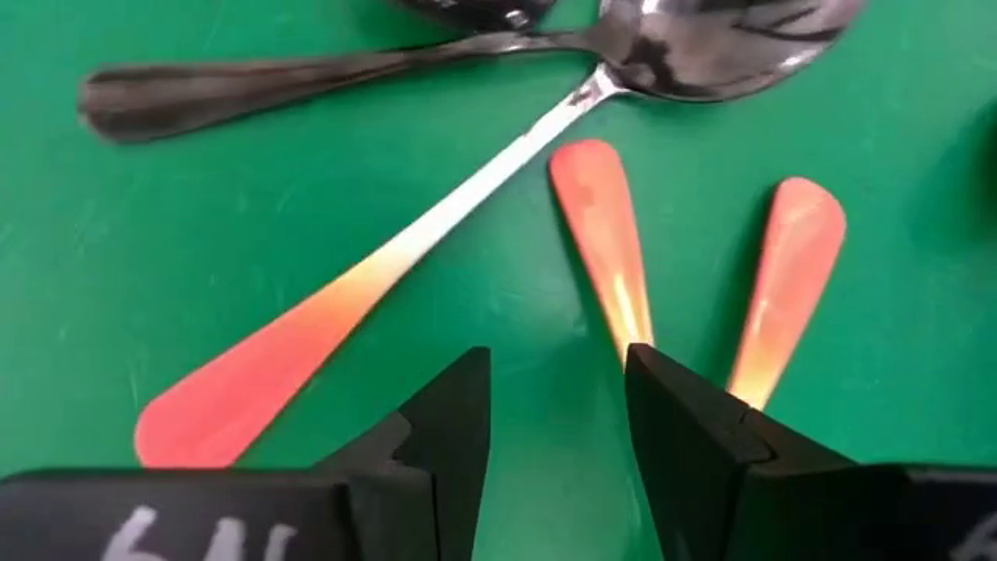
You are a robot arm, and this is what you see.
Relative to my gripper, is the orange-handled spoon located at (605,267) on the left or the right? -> right
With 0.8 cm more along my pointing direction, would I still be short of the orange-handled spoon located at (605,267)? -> Yes.
